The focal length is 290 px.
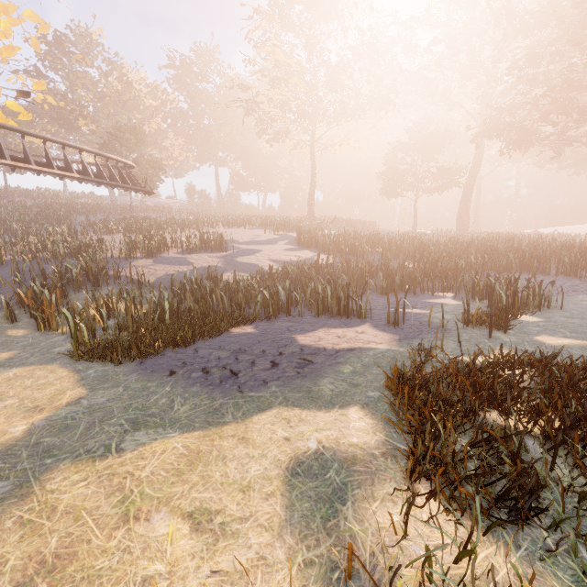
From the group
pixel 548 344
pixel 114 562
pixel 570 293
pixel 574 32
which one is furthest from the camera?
pixel 574 32

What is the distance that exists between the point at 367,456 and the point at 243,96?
73.4 m

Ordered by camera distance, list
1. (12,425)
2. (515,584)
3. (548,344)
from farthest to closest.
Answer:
1. (548,344)
2. (12,425)
3. (515,584)

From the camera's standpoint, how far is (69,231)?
23.6 metres

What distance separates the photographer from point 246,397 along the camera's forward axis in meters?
4.73

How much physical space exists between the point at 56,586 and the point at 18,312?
11.8 meters

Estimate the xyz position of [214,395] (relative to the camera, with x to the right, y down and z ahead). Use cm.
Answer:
(-130, 168, 482)

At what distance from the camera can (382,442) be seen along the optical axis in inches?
142

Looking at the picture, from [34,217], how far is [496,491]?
40.8 m

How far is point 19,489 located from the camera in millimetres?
3025

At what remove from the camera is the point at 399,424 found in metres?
3.95

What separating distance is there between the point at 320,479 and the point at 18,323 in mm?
11617

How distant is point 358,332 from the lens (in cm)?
803

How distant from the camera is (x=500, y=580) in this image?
84.8 inches

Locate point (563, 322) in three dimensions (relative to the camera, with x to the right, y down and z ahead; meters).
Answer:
(7.69, 0.82, 8.35)

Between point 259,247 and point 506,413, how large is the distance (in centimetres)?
2007

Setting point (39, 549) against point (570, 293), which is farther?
point (570, 293)

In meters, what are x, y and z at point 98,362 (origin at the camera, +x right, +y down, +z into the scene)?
(-4.29, 1.52, 6.45)

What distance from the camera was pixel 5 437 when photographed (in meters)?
3.89

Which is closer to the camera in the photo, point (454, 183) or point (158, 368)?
point (158, 368)

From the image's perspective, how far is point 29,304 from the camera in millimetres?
10070

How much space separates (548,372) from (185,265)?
51.9ft

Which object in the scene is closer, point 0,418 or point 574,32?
point 0,418
